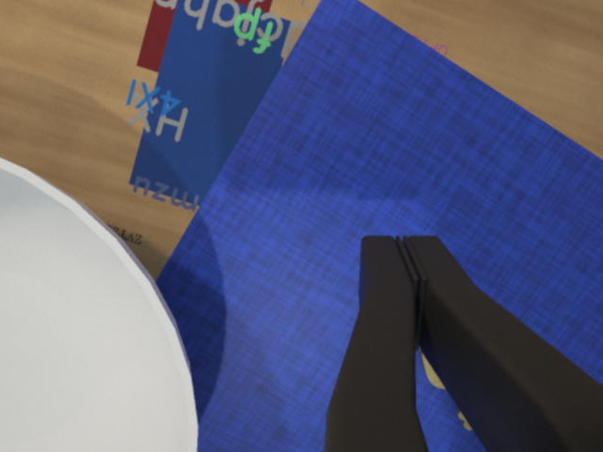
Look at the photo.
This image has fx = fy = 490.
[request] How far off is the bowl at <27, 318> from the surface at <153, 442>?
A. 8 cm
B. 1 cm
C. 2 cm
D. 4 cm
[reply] A
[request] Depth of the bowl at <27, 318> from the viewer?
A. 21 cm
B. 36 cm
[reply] A
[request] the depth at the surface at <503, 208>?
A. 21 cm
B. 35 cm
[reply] A
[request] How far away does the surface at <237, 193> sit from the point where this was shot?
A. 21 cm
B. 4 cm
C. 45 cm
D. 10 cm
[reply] A
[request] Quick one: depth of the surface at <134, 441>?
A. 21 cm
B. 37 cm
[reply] A
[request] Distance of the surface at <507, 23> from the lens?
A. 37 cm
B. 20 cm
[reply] B
